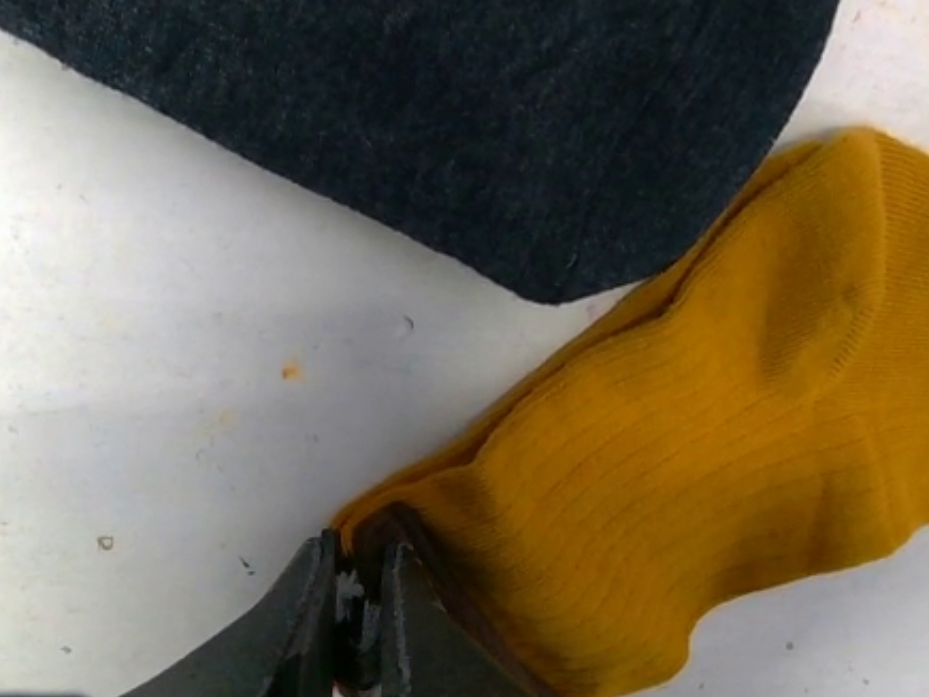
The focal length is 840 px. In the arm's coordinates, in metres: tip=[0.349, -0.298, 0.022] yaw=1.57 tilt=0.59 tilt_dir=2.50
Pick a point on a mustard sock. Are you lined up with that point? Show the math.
Mustard sock: at (853, 371)
Going straight down, the gripper lands at: (345, 533)
Offset right in the image ≈ 0.110 m
Offset up in the image ≈ 0.024 m
Image right, in the arm's axes = (cos(yaw), sin(yaw)) = (cos(1.57), sin(1.57)) = (0.001, 1.000)
Image up, in the arm's axes = (-sin(yaw), cos(yaw)) = (-1.000, 0.001)
Move = offset right × image right + offset up × image up = 0.110 × (0.001, 1.000) + 0.024 × (-1.000, 0.001) = (-0.024, 0.110) m
Goal = tip + move = (0.349, -0.298) + (-0.024, 0.110) = (0.325, -0.188) m
Length of the move = √((-0.024)² + 0.110²) = 0.113 m
Lined up (within 0.02 m)? 0.113 ≥ 0.02, so no
